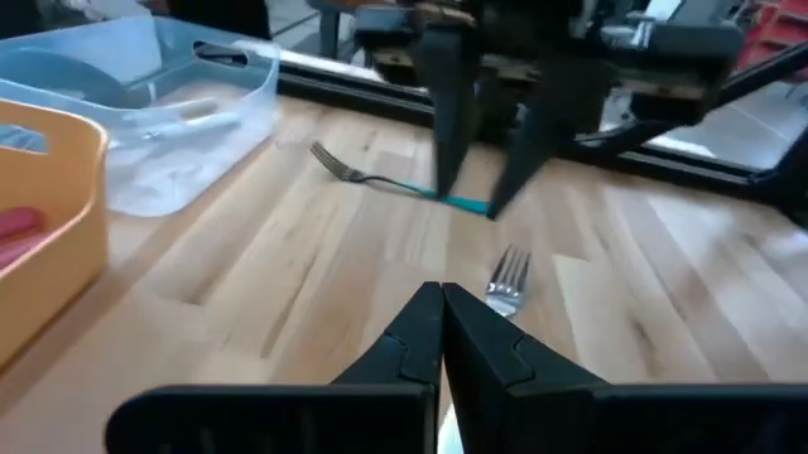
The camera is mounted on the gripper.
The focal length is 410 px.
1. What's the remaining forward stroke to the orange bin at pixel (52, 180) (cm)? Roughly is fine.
That'd be 13 cm.
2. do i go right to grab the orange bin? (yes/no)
No
